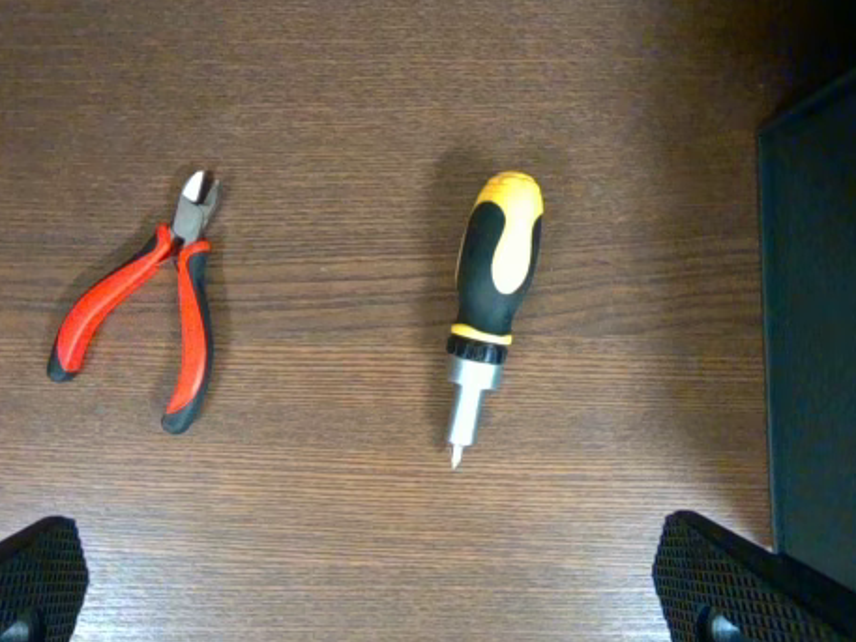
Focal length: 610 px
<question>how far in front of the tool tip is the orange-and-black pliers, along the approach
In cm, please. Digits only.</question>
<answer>17.8</answer>
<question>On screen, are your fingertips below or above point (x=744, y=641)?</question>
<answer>above</answer>
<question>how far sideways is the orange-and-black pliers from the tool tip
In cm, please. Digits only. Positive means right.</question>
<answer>-8.2</answer>
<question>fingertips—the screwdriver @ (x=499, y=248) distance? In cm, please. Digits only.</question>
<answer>15.7</answer>
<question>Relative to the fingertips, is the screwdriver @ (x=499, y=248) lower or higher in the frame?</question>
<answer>higher</answer>
